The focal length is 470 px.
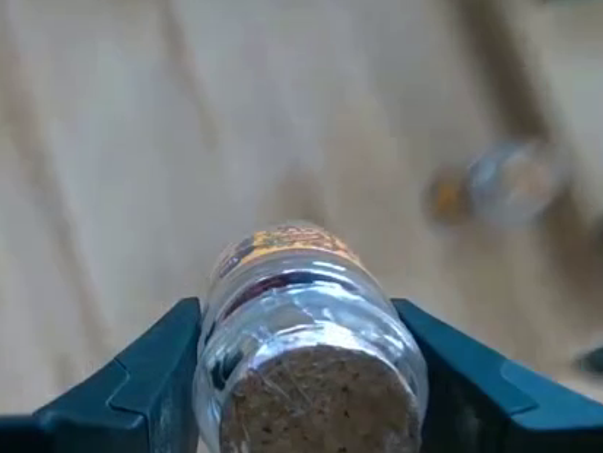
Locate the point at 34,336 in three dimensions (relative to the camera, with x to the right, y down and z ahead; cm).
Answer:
(-13.5, 5.6, 22.4)

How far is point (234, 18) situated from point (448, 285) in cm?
19.1

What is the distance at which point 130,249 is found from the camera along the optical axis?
9.39 inches

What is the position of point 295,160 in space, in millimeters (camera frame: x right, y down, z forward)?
(-4, -36, 261)

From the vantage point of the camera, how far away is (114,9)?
0.250m

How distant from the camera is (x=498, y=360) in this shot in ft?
0.255

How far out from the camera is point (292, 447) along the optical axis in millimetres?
68

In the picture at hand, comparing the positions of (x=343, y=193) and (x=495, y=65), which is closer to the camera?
(x=343, y=193)

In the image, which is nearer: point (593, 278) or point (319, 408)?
point (319, 408)

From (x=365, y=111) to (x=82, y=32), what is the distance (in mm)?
161

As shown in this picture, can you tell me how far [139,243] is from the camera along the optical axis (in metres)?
0.240

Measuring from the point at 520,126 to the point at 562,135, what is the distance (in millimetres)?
48

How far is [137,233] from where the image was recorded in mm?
240

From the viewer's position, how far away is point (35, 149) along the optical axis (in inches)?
9.21

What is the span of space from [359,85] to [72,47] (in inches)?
6.26

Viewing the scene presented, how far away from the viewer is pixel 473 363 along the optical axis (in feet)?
0.248

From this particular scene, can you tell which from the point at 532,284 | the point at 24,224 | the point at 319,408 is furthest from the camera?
the point at 532,284

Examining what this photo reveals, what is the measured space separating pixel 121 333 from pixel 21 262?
0.063 m

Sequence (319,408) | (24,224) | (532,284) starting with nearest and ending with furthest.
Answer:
(319,408) < (24,224) < (532,284)

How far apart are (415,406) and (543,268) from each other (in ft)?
0.806

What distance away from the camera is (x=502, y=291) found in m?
0.278

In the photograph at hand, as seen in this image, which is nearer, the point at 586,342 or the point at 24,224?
the point at 24,224

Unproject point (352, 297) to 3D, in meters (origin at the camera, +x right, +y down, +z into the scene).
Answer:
(0.008, 0.012, 0.080)
